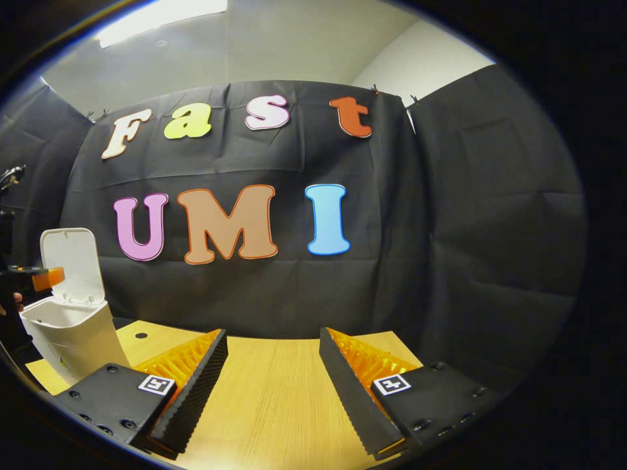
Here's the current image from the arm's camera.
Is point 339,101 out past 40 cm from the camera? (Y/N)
Y.

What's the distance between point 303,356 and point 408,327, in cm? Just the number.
53.3

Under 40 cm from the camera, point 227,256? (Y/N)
N.

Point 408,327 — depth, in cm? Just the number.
82.4

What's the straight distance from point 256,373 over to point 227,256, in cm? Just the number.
47.6

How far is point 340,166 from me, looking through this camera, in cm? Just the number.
81.6

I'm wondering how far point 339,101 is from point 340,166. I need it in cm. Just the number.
40.8

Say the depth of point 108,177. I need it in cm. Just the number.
66.5

